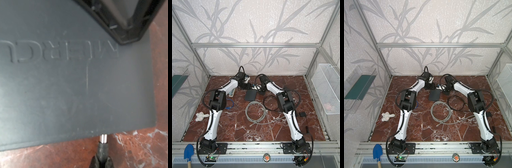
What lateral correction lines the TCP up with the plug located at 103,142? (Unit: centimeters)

0.4 centimetres to the right

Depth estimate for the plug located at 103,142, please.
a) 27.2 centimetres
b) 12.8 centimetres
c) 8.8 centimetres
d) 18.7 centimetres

c

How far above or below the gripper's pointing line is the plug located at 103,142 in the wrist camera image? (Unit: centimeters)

1.8 centimetres up

